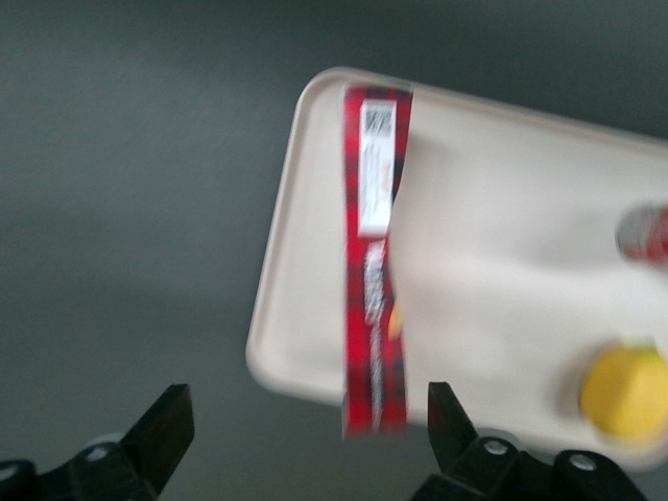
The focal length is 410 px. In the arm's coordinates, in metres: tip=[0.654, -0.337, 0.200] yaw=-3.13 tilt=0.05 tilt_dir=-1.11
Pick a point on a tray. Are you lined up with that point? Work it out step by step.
Tray: pixel (314, 282)
Where the gripper would land: (326, 290)
Offset right in the picture ≈ -0.010 m
Offset up in the picture ≈ 0.007 m
Picture right, in the arm's axes = (cos(yaw), sin(yaw)) = (cos(-3.13), sin(-3.13)) = (-1.000, -0.012)
Picture up, in the arm's axes = (-sin(yaw), cos(yaw)) = (0.012, -1.000)
Move = offset right × picture right + offset up × picture up = -0.010 × (-1.000, -0.012) + 0.007 × (0.012, -1.000) = (0.010, -0.007) m
Goal = tip + move = (0.654, -0.337) + (0.010, -0.007) = (0.664, -0.344) m
Length of the move = √(0.010² + (-0.007)²) = 0.012 m
Lined up (within 0.02 m)? 0.012 < 0.02, so yes
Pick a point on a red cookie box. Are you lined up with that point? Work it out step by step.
Red cookie box: pixel (373, 262)
Where the gripper would land: (326, 290)
Offset right in the picture ≈ 0.035 m
Offset up in the picture ≈ 0.034 m
Picture right, in the arm's axes = (cos(yaw), sin(yaw)) = (cos(-3.13), sin(-3.13)) = (-1.000, -0.012)
Picture up, in the arm's axes = (-sin(yaw), cos(yaw)) = (0.012, -1.000)
Move = offset right × picture right + offset up × picture up = 0.035 × (-1.000, -0.012) + 0.034 × (0.012, -1.000) = (-0.035, -0.034) m
Goal = tip + move = (0.654, -0.337) + (-0.035, -0.034) = (0.619, -0.371) m
Length of the move = √((-0.035)² + (-0.034)²) = 0.049 m
Lined up (within 0.02 m)? 0.049 ≥ 0.02, so no
